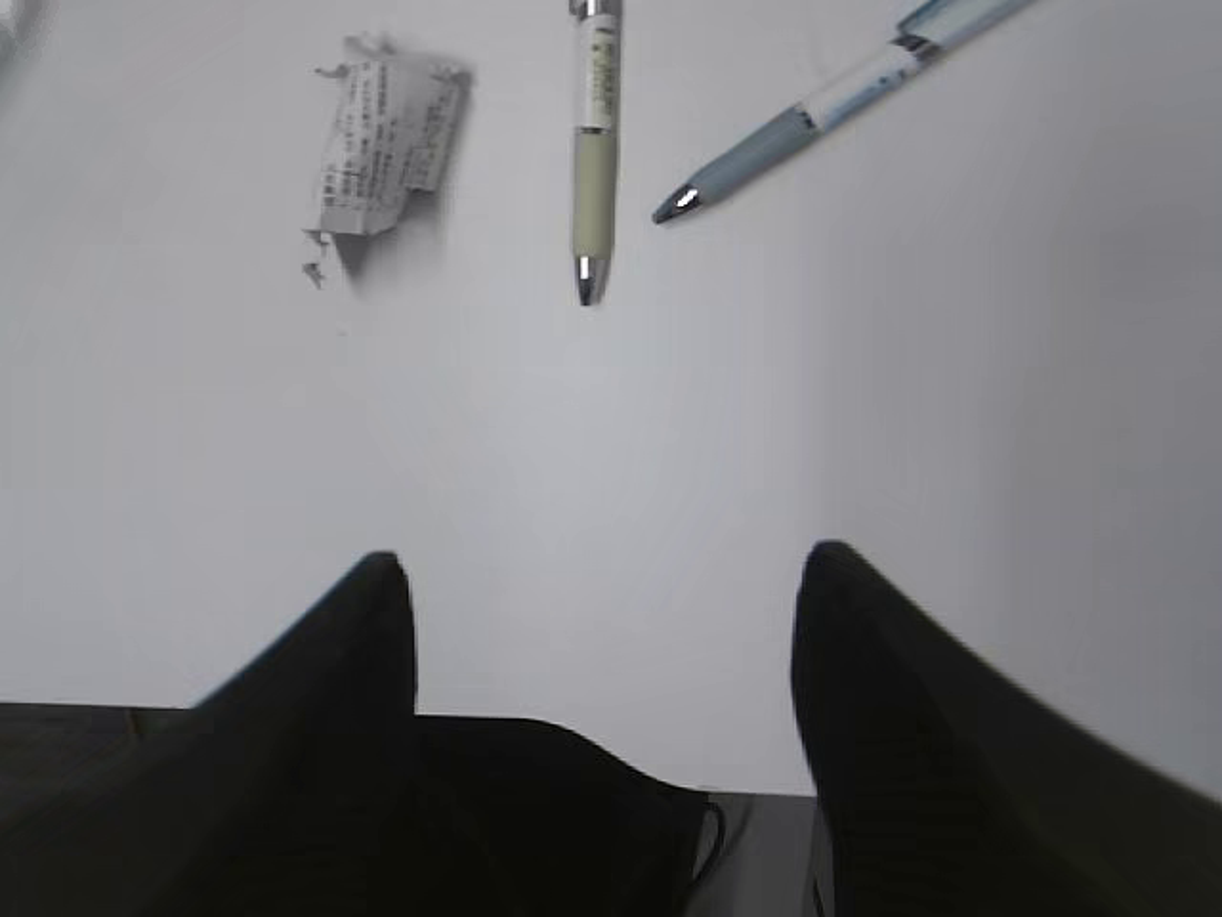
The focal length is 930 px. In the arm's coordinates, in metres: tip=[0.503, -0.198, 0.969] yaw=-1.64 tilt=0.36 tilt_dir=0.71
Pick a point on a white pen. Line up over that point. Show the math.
White pen: at (596, 144)
Going straight down, the gripper lands at: (739, 404)
Gap right in the picture ≈ -0.045 m
Gap up in the picture ≈ 0.079 m
Picture right, in the arm's axes = (cos(yaw), sin(yaw)) = (cos(-1.64), sin(-1.64)) = (-0.069, -0.998)
Picture up, in the arm's axes = (-sin(yaw), cos(yaw)) = (0.998, -0.069)
Move = gap right × picture right + gap up × picture up = -0.045 × (-0.069, -0.998) + 0.079 × (0.998, -0.069) = (0.082, 0.039) m
Goal = tip + move = (0.503, -0.198) + (0.082, 0.039) = (0.585, -0.159) m
Length of the move = √(0.082² + 0.039²) = 0.091 m
Lined up to begin with (within 0.02 m)? 0.091 ≥ 0.02, so no
